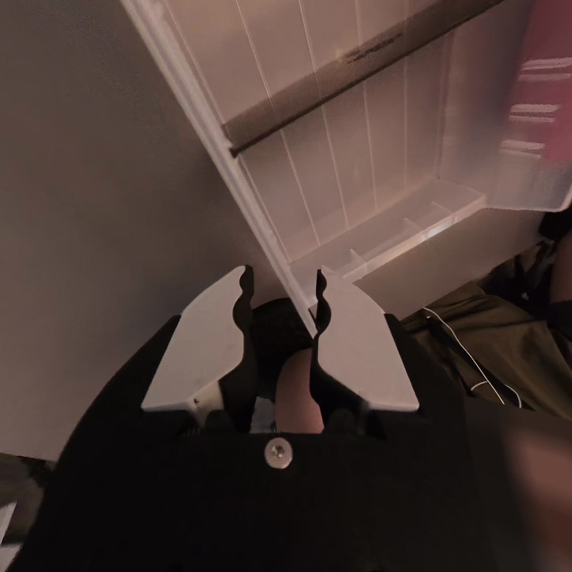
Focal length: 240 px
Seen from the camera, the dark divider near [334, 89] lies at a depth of 0.169 meters.
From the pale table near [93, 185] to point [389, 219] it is 0.248 meters.
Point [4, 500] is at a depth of 1.468 meters.
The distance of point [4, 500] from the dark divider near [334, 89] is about 2.623 meters.
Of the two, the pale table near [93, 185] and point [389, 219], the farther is point [389, 219].
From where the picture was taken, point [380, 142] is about 0.205 meters away.
